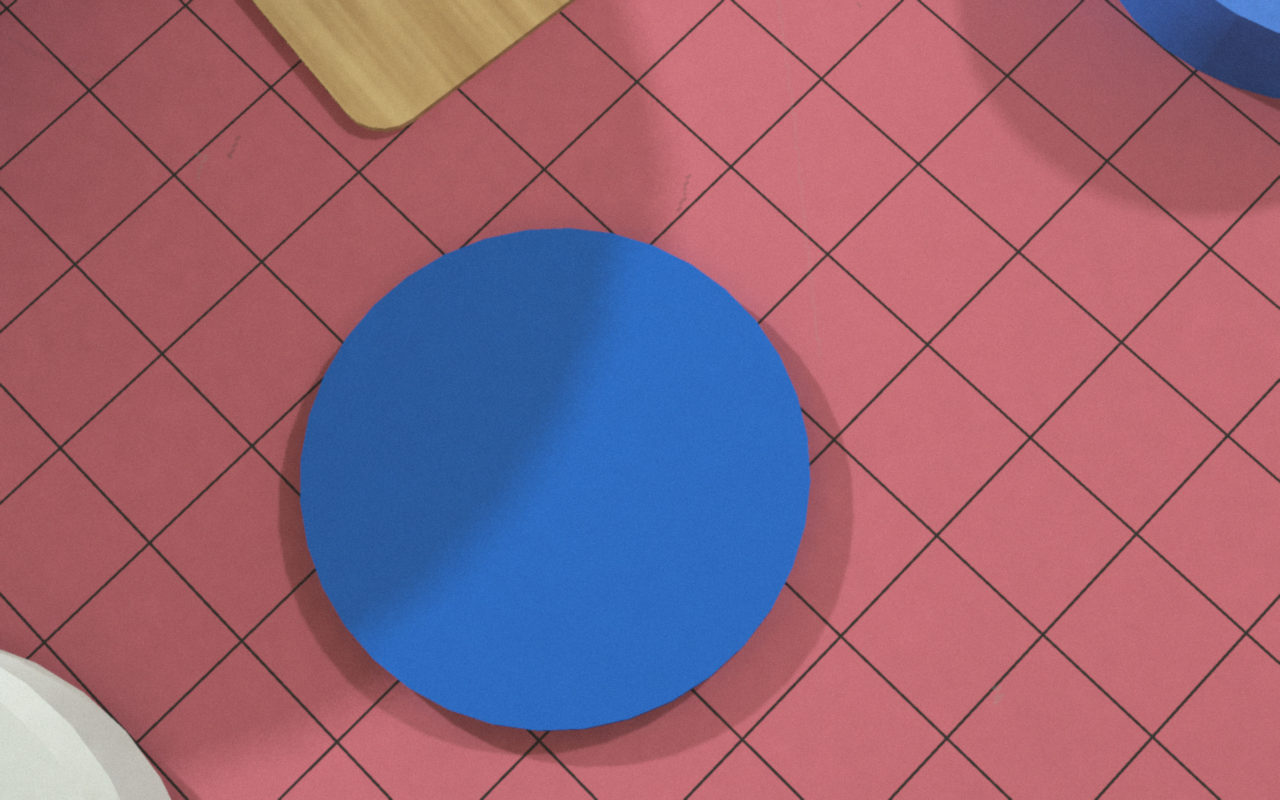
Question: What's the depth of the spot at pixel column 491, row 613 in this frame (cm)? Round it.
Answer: 30 cm or so.

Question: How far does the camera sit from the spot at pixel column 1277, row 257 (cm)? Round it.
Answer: 31 cm or so.

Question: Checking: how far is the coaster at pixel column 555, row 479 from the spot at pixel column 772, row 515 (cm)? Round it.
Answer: Looks like 4 cm.

